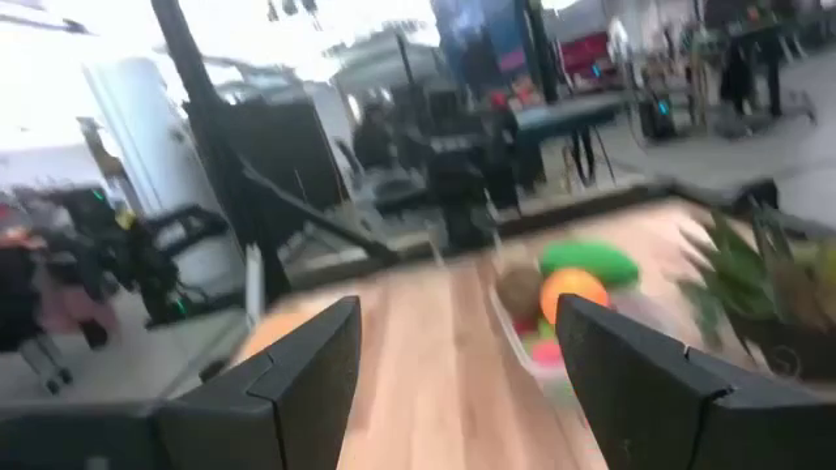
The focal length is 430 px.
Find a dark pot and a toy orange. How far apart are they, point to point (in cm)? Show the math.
Dark pot: at (797, 347), depth ≈ 28.3 cm
Toy orange: at (570, 281), depth ≈ 35.3 cm
Difference across the image ≈ 13.5 cm
Depth difference = 35.3 - 28.3 = 7.0 cm
Straight-line distance = sqrt(difference across the image^2 + depth difference^2) = sqrt(13.5^2 + 7.0^2) = 15.2 cm
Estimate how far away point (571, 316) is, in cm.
9.7
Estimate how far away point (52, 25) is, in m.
3.304
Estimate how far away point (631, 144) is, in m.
5.126
